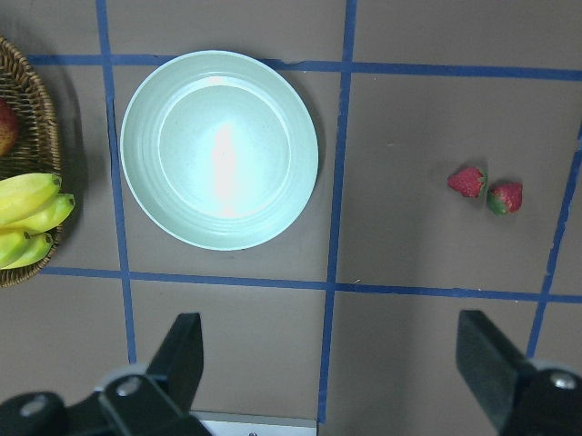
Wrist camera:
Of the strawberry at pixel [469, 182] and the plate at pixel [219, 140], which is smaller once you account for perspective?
The strawberry
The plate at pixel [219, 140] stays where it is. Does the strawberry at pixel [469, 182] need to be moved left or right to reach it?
Left
